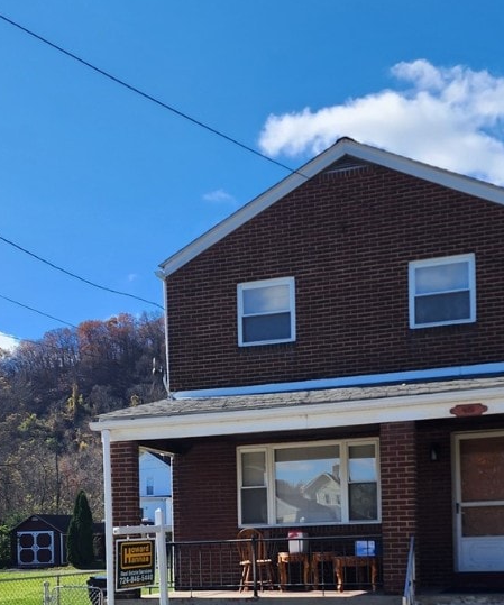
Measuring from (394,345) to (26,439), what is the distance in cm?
6504

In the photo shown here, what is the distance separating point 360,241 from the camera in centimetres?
1456

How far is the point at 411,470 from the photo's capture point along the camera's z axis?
39.1 ft

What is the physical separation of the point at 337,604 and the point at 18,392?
2466 inches

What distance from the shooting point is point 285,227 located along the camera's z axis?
1516cm

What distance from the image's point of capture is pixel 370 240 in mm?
14510

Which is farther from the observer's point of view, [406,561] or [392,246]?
[392,246]

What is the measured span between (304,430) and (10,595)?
55.0ft

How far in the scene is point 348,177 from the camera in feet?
48.7

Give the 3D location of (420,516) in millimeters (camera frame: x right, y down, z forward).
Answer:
(2406, 3064, 13458)

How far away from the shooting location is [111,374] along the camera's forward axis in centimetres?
7885

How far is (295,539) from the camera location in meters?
12.7

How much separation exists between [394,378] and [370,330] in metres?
0.85

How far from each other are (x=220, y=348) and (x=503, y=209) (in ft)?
16.2

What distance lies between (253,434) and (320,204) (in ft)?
12.5

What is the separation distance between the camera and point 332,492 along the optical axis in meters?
14.4

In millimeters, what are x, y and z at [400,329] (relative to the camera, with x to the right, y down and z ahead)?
(2225, 405, 14130)

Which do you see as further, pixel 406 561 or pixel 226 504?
pixel 226 504

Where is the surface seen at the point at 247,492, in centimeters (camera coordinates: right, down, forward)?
(-7, 301, 1497)

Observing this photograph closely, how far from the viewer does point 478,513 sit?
13.4 metres

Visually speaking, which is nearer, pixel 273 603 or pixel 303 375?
pixel 273 603
